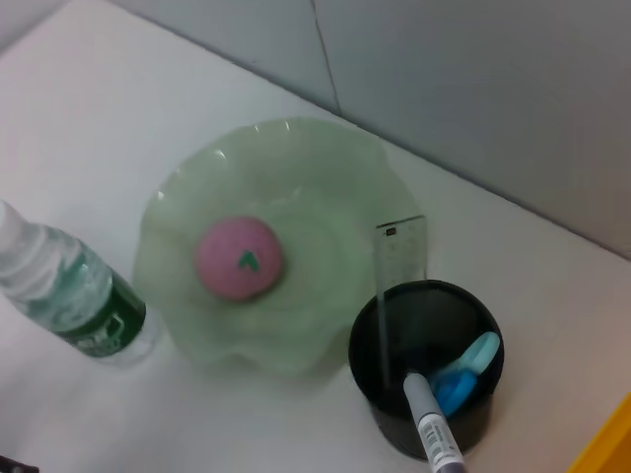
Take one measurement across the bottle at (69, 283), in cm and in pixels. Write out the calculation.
Real span ~ 5.9 cm
Opposite edges: (42, 326), (91, 250)
Span in pixels = sqrt((91 - 42)**2 + (326 - 250)**2) = 90 px
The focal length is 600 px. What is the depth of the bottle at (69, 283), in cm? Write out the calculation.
Distance = focal length * real span / span in pixels = 600 * 5.9 / 90 = 39.3 cm
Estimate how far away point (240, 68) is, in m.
0.624
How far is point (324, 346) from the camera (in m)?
0.392
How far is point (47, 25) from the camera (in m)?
0.731
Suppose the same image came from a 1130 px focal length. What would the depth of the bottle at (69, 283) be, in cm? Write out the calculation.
Distance = focal length * real span / span in pixels = 1130 * 5.9 / 90 = 74.1 cm
